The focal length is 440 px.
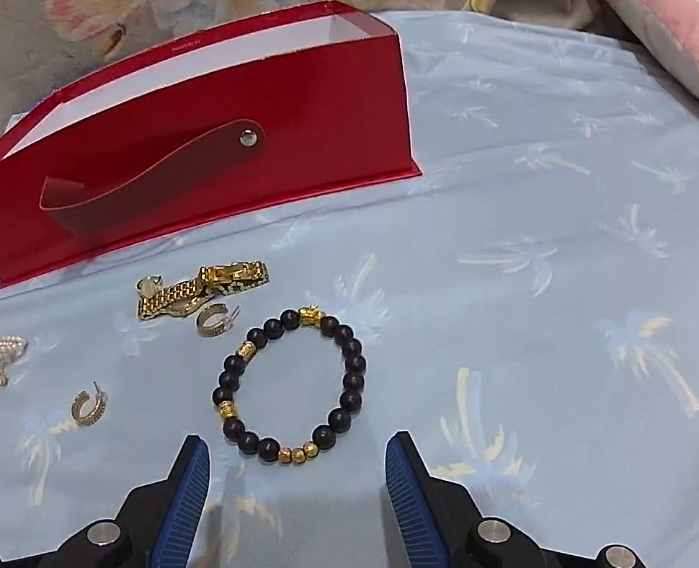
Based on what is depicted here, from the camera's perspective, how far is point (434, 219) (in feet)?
0.782

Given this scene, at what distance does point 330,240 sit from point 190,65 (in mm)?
321

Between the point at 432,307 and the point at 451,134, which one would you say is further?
the point at 451,134

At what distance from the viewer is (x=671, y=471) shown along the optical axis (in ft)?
0.379

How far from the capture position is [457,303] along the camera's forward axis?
189 mm

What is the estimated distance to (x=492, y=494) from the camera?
12.5cm

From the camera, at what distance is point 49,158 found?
0.225m

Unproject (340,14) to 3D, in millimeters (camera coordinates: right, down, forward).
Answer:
(-1, -273, 392)

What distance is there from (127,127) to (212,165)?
0.057 m

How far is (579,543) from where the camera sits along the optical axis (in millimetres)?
107

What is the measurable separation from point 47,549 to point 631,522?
0.210m

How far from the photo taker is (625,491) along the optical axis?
115 mm

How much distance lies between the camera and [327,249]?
0.230 meters

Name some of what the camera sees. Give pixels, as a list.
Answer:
- beaded bracelet (288,385)

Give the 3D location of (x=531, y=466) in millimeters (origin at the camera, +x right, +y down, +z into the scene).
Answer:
(61, 57, 130)

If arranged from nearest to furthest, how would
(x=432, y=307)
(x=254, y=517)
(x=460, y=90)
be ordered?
(x=254, y=517)
(x=432, y=307)
(x=460, y=90)

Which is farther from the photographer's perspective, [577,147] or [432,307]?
[577,147]

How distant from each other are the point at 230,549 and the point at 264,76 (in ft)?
0.740
